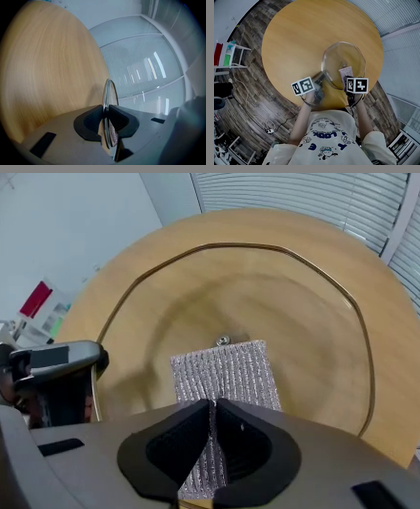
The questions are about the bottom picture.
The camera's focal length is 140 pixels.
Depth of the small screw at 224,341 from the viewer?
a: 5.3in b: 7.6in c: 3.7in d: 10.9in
b
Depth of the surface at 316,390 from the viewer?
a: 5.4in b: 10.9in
a
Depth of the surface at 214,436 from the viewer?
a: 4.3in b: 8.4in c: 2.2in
a
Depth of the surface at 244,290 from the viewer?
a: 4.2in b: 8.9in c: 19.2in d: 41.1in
b
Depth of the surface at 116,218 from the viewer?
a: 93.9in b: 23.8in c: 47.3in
c
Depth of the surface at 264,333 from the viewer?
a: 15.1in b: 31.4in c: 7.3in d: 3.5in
c
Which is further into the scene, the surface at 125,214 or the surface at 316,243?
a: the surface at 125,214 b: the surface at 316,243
a
